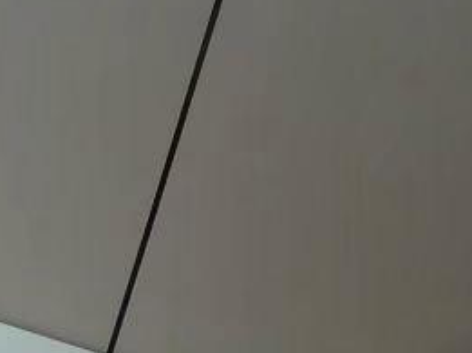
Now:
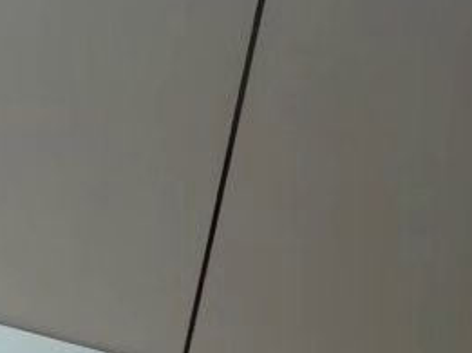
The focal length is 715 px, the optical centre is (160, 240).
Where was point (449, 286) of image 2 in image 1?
[383, 284]
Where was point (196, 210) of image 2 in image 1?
[136, 190]
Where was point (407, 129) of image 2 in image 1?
[359, 123]
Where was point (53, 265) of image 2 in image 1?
out of view
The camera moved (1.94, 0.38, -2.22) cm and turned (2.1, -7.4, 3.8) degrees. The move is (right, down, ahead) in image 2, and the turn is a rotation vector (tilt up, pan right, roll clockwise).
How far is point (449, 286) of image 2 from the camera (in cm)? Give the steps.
Same point in image 1: (383, 284)
Lens distortion: small
Corrected for the turn = (383, 284) rotated by (-2.1, 7.4, -3.8) degrees = (493, 294)
Disparity in x = 493 − 449 = 44 px
Pixels from centre = 493 − 160 = 333 px
Depth = (focal length × move right − pixels from centre × move ahead) / disparity = (715 × 1.94 − 333 × (-2.22)) / 44 = (1387.1 − (-739.26)) / 44 = 2126.36 / 44 = 48.3 cm
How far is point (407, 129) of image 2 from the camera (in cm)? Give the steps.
Same point in image 1: (359, 123)
Lens distortion: small
Corrected for the turn = (359, 123) rotated by (-2.1, 7.4, -3.8) degrees = (453, 129)
Disparity in x = 453 − 407 = 46 px
Pixels from centre = 453 − 160 = 293 px
Depth = (focal length × move right − pixels from centre × move ahead) / disparity = (715 × 1.94 − 293 × (-2.22)) / 46 = (1387.1 − (-650.46)) / 46 = 2037.56 / 46 = 44.3 cm
